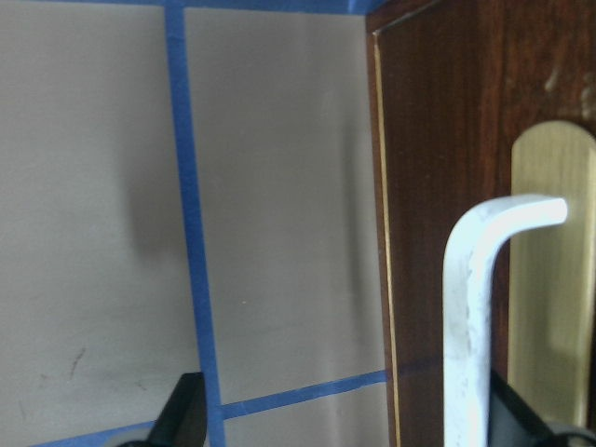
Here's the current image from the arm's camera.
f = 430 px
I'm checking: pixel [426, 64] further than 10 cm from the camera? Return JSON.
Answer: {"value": true}
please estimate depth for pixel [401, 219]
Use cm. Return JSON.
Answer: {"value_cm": 25.5}
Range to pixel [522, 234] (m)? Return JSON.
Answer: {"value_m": 0.152}
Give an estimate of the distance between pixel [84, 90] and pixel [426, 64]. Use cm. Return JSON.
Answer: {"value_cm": 17.2}
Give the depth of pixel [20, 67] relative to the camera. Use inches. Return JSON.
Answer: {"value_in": 8.2}
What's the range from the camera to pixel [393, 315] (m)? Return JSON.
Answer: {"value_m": 0.283}
